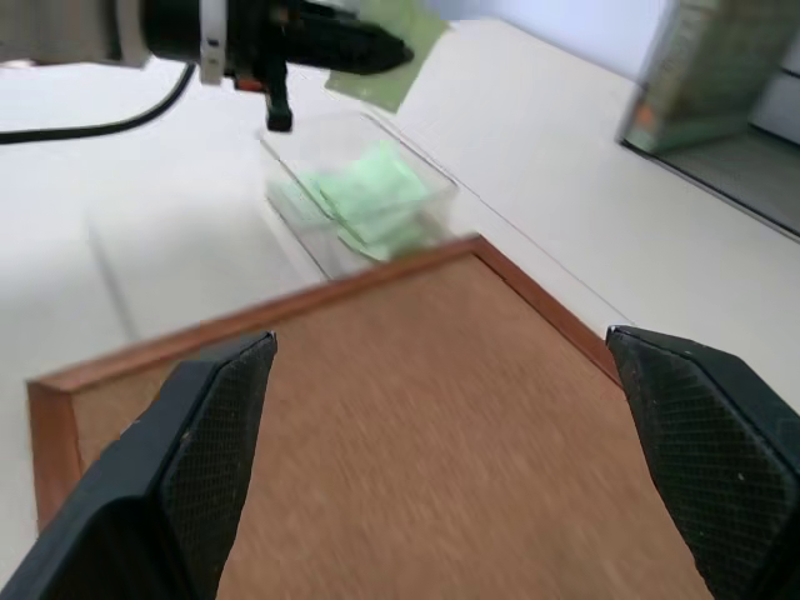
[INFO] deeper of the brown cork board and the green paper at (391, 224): the green paper
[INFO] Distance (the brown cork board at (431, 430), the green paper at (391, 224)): 16.5cm
